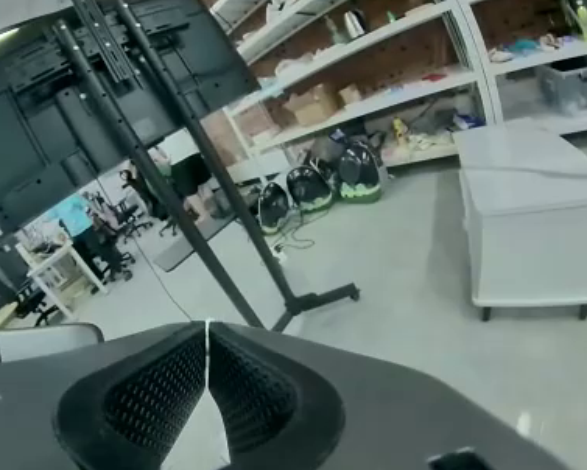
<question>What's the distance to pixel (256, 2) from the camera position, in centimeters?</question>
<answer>170.5 centimeters.</answer>
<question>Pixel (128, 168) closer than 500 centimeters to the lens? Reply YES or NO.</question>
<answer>YES.</answer>
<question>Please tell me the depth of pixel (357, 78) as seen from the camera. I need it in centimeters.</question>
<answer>200.9 centimeters.</answer>
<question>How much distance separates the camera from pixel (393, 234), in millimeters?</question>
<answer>1424 millimeters.</answer>
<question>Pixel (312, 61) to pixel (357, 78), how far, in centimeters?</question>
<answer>64.0 centimeters.</answer>
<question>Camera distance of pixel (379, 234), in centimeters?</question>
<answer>147.6 centimeters.</answer>
